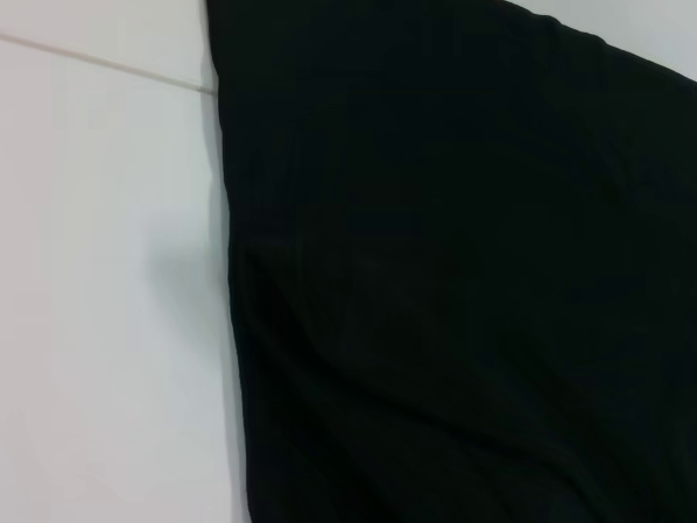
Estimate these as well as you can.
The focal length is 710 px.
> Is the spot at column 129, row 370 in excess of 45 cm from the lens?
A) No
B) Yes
A)
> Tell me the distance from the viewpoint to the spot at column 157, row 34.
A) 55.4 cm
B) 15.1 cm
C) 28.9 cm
C)
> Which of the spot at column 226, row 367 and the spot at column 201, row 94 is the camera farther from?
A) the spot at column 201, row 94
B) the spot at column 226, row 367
A)
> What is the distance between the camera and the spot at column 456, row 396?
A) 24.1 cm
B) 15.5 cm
A)
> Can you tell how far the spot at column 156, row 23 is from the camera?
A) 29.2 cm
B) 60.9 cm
A)
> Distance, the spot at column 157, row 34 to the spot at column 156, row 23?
0.7 cm
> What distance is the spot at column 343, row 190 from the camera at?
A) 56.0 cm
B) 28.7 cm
B)
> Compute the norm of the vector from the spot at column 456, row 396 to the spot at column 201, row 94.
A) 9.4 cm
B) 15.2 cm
B)
